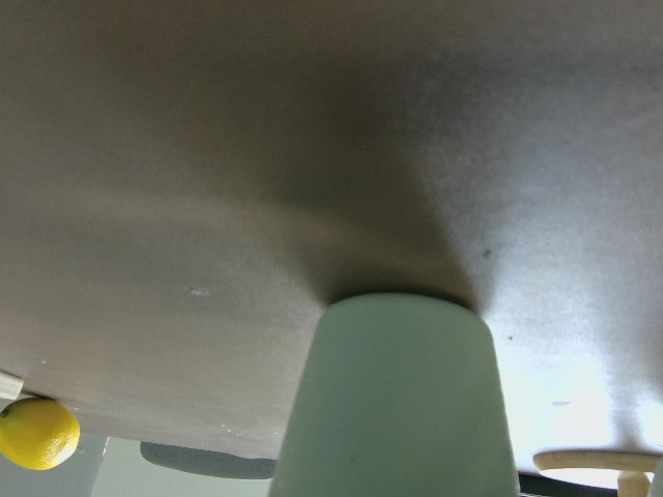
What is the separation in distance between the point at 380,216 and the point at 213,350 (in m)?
0.156

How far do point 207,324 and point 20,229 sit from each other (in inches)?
3.17

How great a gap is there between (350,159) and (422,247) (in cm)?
3.7

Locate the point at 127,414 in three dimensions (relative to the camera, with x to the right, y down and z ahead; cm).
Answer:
(-22.8, 18.7, 53.3)

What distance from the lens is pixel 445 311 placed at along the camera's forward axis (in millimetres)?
138

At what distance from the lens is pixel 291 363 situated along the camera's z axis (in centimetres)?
24.0

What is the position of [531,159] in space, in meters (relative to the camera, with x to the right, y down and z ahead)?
(0.036, -0.016, 0.087)

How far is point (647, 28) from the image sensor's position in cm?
6.2

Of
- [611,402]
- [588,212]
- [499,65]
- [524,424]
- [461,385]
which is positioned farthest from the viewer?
[524,424]

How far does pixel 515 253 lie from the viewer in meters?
0.117

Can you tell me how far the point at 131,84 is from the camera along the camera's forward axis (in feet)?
0.272

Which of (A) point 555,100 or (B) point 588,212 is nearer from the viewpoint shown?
(A) point 555,100

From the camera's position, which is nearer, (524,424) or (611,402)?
(611,402)

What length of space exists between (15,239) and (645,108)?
0.165 meters

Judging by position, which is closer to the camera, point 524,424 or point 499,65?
point 499,65

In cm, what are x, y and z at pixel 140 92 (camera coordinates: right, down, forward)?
(-3.4, -2.7, 8.4)

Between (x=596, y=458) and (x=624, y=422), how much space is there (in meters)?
0.119

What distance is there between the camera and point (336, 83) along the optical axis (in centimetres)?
7.7

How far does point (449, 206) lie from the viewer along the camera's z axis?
103 mm

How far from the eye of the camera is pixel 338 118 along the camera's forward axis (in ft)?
0.275

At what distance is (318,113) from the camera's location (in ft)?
0.273

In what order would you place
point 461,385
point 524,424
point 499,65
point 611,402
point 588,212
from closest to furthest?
point 499,65 → point 588,212 → point 461,385 → point 611,402 → point 524,424

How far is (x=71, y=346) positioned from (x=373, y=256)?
216 millimetres
